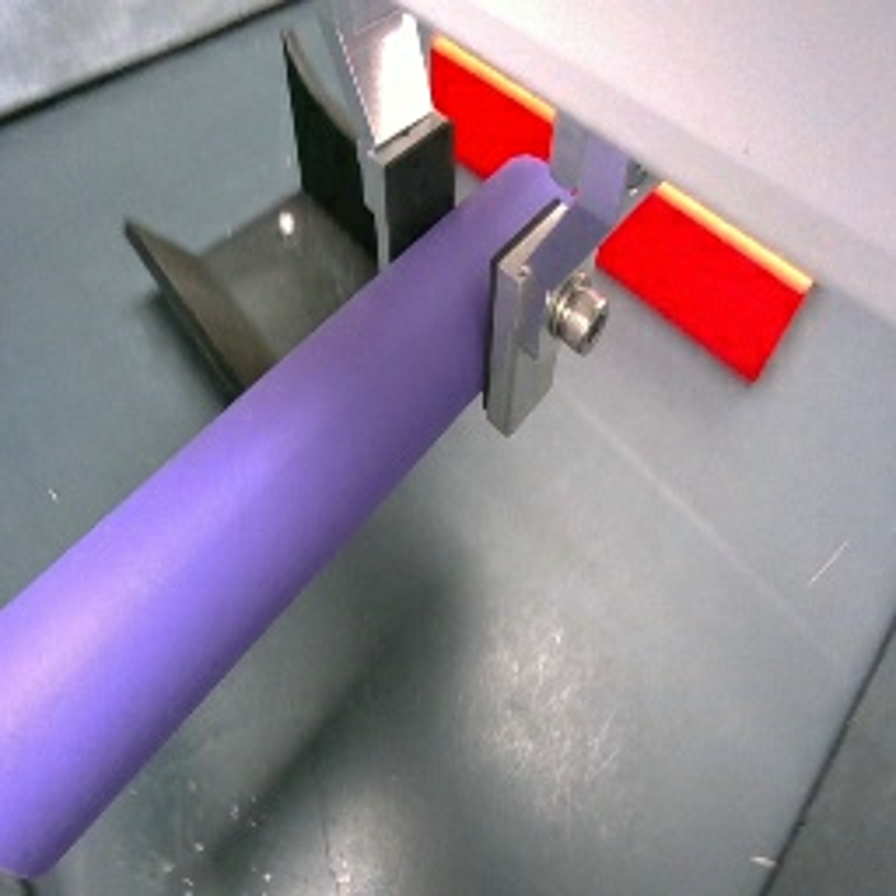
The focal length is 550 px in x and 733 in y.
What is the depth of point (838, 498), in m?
0.249
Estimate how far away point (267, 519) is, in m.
0.102
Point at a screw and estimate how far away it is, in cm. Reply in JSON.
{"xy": [579, 313], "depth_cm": 11.2}
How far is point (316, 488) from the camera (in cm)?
10.7
